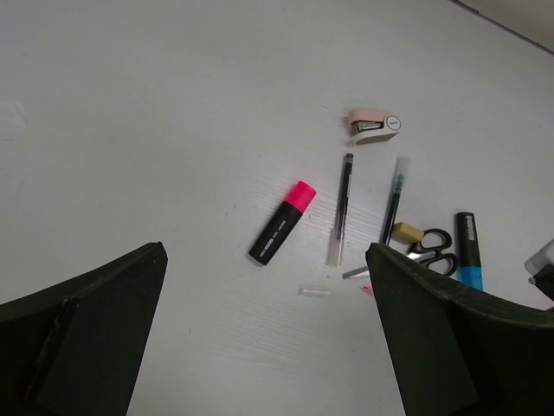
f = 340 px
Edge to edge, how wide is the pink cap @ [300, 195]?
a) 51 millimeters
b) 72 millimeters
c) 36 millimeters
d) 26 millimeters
d
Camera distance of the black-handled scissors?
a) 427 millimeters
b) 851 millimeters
a
